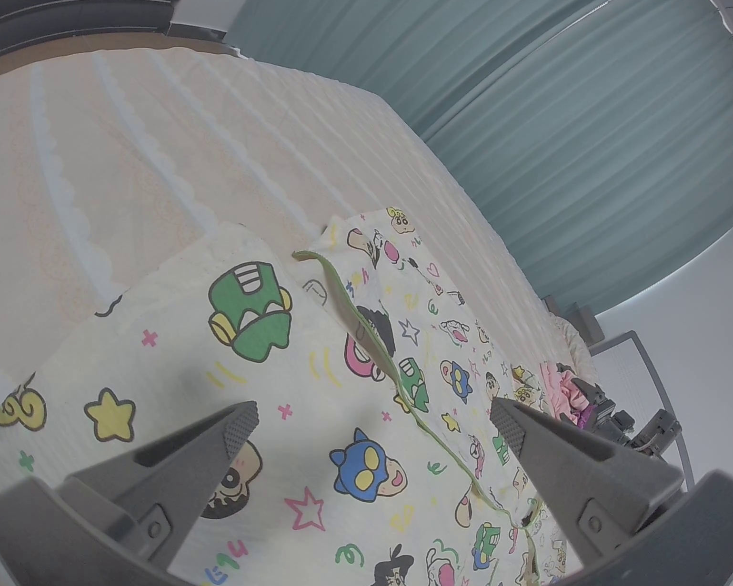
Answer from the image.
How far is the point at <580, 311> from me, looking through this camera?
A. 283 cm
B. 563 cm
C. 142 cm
C

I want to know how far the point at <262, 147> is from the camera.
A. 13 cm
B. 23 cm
B

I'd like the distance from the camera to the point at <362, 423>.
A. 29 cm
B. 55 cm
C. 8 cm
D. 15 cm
D

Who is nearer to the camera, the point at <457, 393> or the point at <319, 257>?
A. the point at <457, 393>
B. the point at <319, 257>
B

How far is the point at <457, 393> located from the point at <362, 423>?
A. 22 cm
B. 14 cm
B

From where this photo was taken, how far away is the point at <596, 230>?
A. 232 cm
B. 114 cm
B

